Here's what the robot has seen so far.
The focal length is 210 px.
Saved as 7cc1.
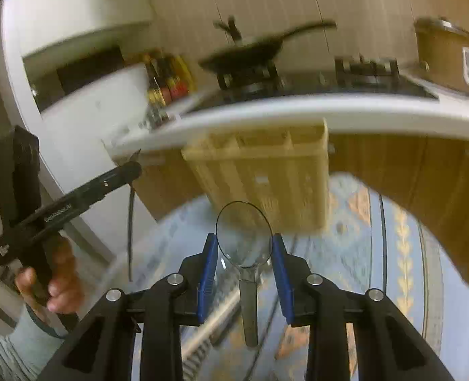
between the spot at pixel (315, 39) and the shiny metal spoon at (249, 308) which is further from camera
The spot at pixel (315, 39)
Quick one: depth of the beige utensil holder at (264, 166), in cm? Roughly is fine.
Approx. 23 cm
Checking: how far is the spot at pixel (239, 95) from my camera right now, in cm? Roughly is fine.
Approx. 58 cm
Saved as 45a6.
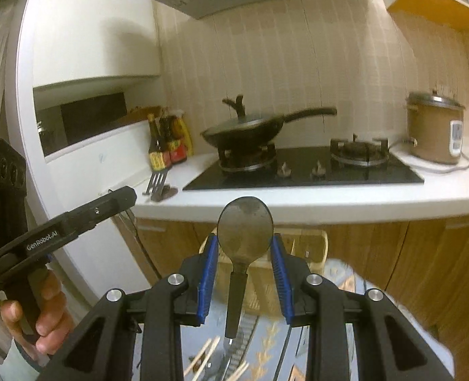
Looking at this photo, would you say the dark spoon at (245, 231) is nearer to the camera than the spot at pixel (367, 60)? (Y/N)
Y
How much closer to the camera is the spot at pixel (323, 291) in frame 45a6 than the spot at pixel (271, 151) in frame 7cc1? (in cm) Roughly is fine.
14 cm
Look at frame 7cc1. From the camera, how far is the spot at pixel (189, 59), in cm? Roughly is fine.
Approx. 92 cm
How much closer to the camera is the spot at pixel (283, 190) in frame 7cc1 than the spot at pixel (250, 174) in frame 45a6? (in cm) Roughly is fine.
41 cm
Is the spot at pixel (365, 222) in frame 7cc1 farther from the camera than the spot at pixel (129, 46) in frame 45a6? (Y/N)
N
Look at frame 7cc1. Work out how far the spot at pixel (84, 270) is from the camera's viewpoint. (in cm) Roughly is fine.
Approx. 81 cm
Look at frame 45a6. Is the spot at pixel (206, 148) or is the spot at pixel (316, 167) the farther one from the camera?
The spot at pixel (206, 148)
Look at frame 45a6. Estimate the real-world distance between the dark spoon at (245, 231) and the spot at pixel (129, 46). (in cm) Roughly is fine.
Approx. 108 cm
